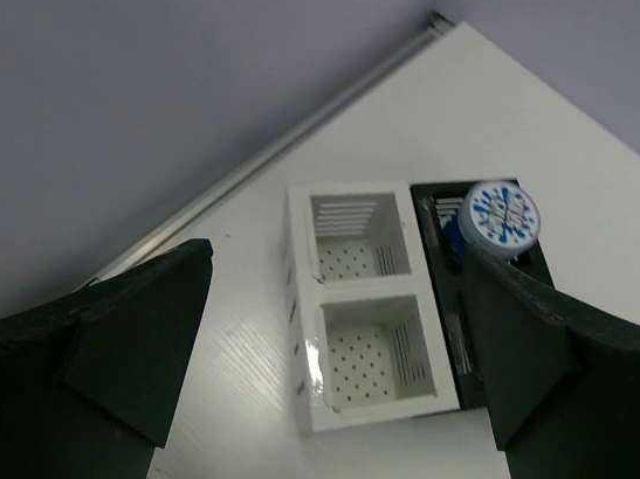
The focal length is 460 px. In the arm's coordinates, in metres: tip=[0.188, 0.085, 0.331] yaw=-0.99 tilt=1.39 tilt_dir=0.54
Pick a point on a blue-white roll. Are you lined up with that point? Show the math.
Blue-white roll: pixel (499, 216)
Going straight down, the gripper lands at: (272, 385)
Error right in the image ≈ 0.157 m
Error up in the image ≈ 0.110 m
Image right, in the arm's axes = (cos(yaw), sin(yaw)) = (cos(-0.99), sin(-0.99)) = (0.549, -0.836)
Image up, in the arm's axes = (-sin(yaw), cos(yaw)) = (0.836, 0.549)
Move = error right × image right + error up × image up = 0.157 × (0.549, -0.836) + 0.110 × (0.836, 0.549) = (0.178, -0.071) m
Target = tip + move = (0.188, 0.085) + (0.178, -0.071) = (0.366, 0.014) m
Distance to move = √(0.178² + (-0.071)²) = 0.192 m
Lined up (within 0.02 m)? 0.192 ≥ 0.02, so no
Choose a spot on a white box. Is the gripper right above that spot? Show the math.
White box: pixel (366, 333)
Going straight down, the gripper lands at: (272, 385)
Error right in the image ≈ 0.085 m
Error up in the image ≈ 0.047 m
Image right, in the arm's axes = (cos(yaw), sin(yaw)) = (cos(-0.99), sin(-0.99)) = (0.549, -0.836)
Image up, in the arm's axes = (-sin(yaw), cos(yaw)) = (0.836, 0.549)
Move = error right × image right + error up × image up = 0.085 × (0.549, -0.836) + 0.047 × (0.836, 0.549) = (0.086, -0.045) m
Target = tip + move = (0.188, 0.085) + (0.086, -0.045) = (0.274, 0.040) m
Distance to move = √(0.086² + (-0.045)²) = 0.097 m
Lined up (within 0.02 m)? 0.097 ≥ 0.02, so no
